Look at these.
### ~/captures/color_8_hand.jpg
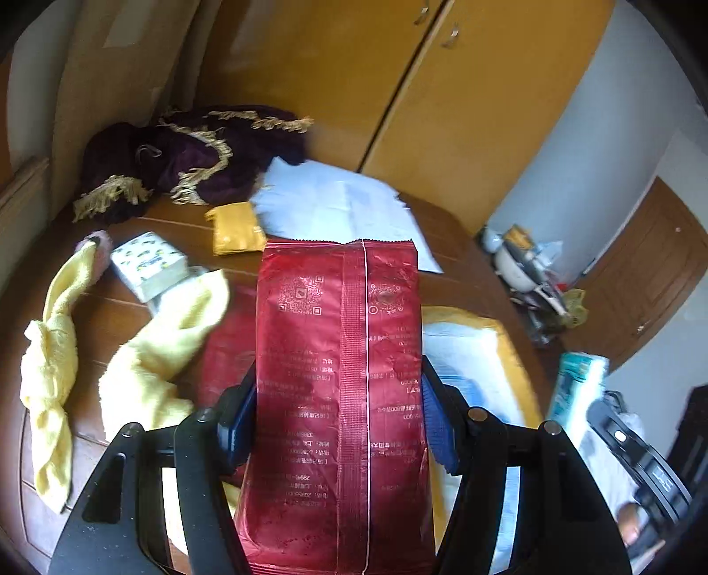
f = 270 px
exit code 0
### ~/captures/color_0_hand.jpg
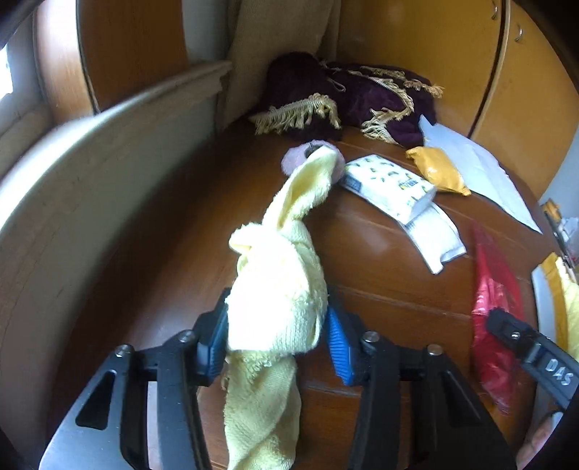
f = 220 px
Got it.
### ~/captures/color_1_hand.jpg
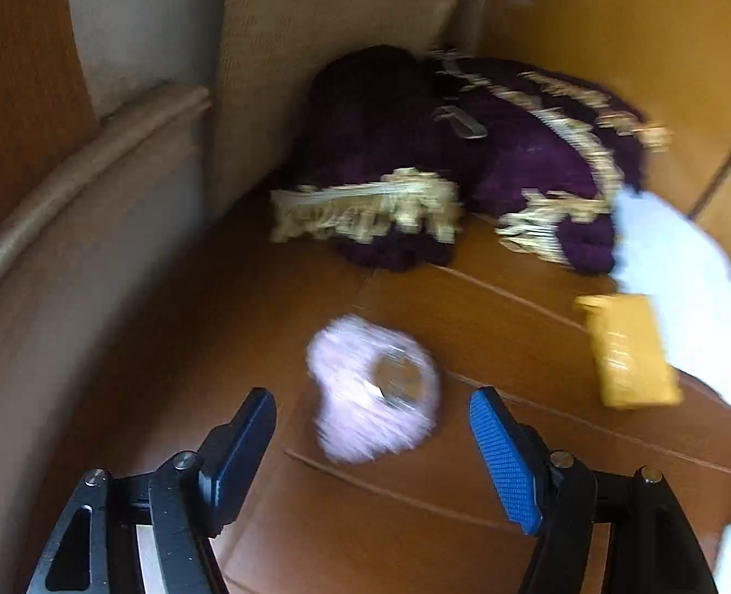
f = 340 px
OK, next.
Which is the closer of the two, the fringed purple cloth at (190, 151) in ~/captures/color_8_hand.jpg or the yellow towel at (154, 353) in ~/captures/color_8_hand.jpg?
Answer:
the yellow towel
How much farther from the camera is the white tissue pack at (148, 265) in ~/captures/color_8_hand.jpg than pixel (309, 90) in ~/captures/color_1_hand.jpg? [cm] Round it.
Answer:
3cm
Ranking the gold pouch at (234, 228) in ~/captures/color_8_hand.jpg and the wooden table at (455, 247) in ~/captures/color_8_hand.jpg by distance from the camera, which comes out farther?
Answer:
the wooden table
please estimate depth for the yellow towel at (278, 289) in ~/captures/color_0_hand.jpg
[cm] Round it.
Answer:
9cm
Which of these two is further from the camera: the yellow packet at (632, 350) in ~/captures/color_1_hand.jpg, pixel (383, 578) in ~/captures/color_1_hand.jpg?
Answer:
the yellow packet at (632, 350) in ~/captures/color_1_hand.jpg
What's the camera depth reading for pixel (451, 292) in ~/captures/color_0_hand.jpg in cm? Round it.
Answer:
14cm
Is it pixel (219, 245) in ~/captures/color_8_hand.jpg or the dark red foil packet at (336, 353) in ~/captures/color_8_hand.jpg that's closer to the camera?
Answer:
the dark red foil packet at (336, 353) in ~/captures/color_8_hand.jpg
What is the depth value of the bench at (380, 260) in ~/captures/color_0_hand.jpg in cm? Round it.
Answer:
15cm
